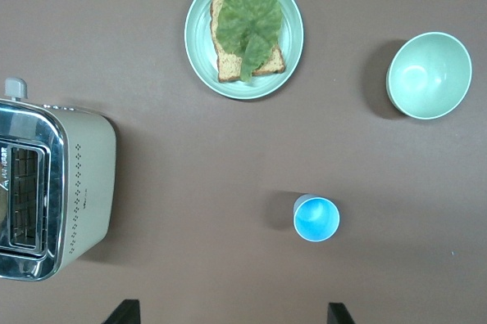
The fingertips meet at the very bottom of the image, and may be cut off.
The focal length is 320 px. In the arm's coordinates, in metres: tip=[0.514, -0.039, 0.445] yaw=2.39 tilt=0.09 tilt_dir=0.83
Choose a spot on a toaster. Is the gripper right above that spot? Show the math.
Toaster: at (52, 151)
Going straight down, the gripper lands at: (248, 191)
Gap right in the image ≈ -0.256 m
Gap up in the image ≈ 0.086 m
Image right, in the arm's axes = (cos(yaw), sin(yaw)) = (cos(2.39), sin(2.39)) = (-0.731, 0.683)
Image up, in the arm's axes = (-sin(yaw), cos(yaw)) = (-0.683, -0.731)
Move = gap right · image right + gap up · image up = -0.256 · (-0.731, 0.683) + 0.086 · (-0.683, -0.731) = (0.128, -0.238) m
Goal = tip + move = (0.514, -0.039) + (0.128, -0.238) = (0.642, -0.277) m
Distance to move = √(0.128² + (-0.238)²) = 0.270 m
Lined up (within 0.02 m)? 0.270 ≥ 0.02, so no
